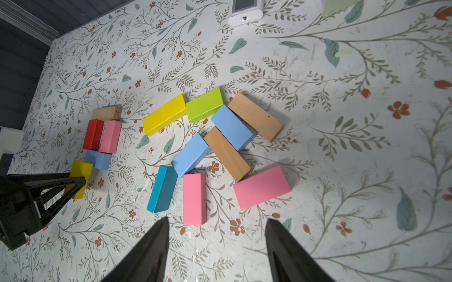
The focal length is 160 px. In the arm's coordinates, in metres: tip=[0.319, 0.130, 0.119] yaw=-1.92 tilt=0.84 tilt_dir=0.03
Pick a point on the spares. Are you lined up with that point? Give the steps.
Spares: at (227, 154)
Where the gripper would land, going straight down: (254, 209)
Gap right in the picture ≈ -0.029 m
Gap up in the picture ≈ 0.063 m
Picture right, in the arm's axes = (cos(yaw), sin(yaw)) = (cos(-1.92), sin(-1.92)) = (-0.342, -0.940)
Picture up, in the arm's axes = (-sin(yaw), cos(yaw)) = (0.940, -0.342)
Move = gap right * picture right + gap up * picture up = -0.029 * (-0.342, -0.940) + 0.063 * (0.940, -0.342) = (0.069, 0.006) m
Target = tip + move = (0.319, 0.130) + (0.069, 0.006) = (0.388, 0.136) m
Distance to move = sqrt(0.069^2 + 0.006^2) = 0.069 m
Lined up (within 0.02 m)? 0.069 >= 0.02, so no
